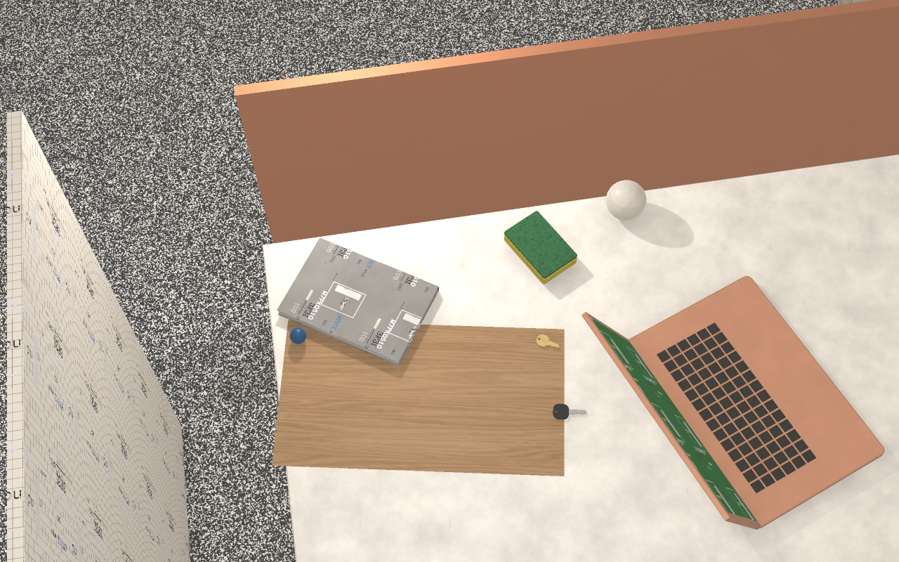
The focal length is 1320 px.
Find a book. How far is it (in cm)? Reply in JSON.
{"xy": [358, 301], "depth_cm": 211.7}
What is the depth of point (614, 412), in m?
2.04
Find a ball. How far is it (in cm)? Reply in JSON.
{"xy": [626, 200], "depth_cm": 214.7}
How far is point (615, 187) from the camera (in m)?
2.16
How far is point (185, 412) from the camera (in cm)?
282.4
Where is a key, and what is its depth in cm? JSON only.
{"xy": [565, 412], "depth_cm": 203.6}
